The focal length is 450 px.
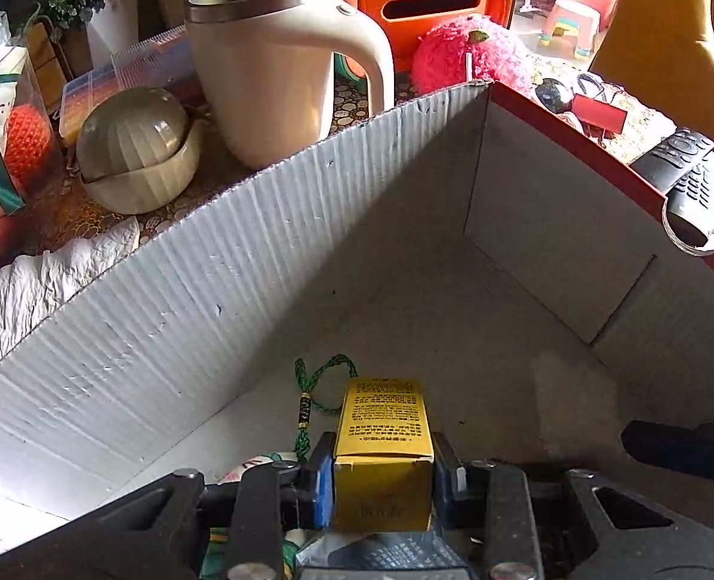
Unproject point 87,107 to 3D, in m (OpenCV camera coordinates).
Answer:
(-0.245, -0.172, 0.329)

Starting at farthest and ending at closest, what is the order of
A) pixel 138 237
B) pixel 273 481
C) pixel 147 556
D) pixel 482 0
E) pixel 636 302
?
1. pixel 482 0
2. pixel 138 237
3. pixel 636 302
4. pixel 273 481
5. pixel 147 556

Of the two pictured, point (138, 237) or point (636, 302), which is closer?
point (636, 302)

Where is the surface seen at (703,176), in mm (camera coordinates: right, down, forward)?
(291, -107, 288)

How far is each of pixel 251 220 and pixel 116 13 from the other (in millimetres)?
1508

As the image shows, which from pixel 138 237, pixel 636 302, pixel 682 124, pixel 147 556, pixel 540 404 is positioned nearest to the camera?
pixel 147 556

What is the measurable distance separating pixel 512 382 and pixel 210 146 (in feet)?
0.911

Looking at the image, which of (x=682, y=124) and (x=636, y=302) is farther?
(x=682, y=124)

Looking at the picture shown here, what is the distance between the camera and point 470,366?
217 millimetres

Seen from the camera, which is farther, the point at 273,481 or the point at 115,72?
the point at 115,72

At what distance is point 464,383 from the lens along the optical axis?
0.695ft

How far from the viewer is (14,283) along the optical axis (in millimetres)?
261

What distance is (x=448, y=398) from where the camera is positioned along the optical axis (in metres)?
0.208

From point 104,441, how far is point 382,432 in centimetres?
12.1

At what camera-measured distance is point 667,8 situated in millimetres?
489

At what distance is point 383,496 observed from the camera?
0.407 ft

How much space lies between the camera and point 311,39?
0.747 feet

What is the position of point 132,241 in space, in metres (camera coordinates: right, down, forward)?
(-0.155, -0.036, 0.281)

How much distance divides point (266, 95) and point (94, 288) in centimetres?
18.1

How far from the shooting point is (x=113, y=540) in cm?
5.9

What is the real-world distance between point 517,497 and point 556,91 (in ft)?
1.232

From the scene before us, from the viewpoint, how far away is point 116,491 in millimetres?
185

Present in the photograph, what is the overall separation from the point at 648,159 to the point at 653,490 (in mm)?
247
